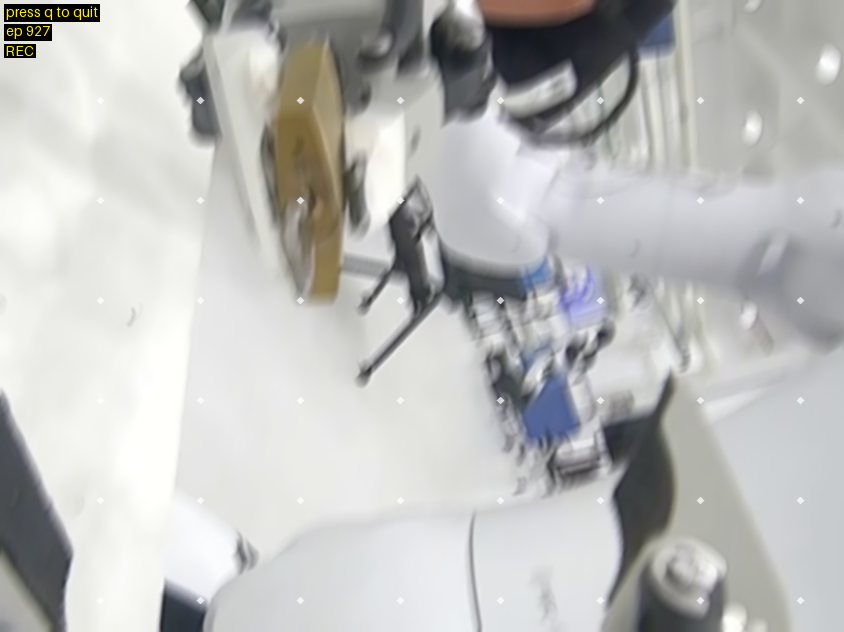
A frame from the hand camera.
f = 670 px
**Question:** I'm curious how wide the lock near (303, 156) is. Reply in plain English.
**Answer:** 1.4 centimetres, roughly.

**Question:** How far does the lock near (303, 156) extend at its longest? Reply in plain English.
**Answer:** 5.4 centimetres.

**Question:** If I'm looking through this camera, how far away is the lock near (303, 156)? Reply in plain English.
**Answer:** The lock near (303, 156) sits about 13.0 centimetres away.

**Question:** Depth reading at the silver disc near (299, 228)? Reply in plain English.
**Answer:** Roughly 13.8 centimetres.

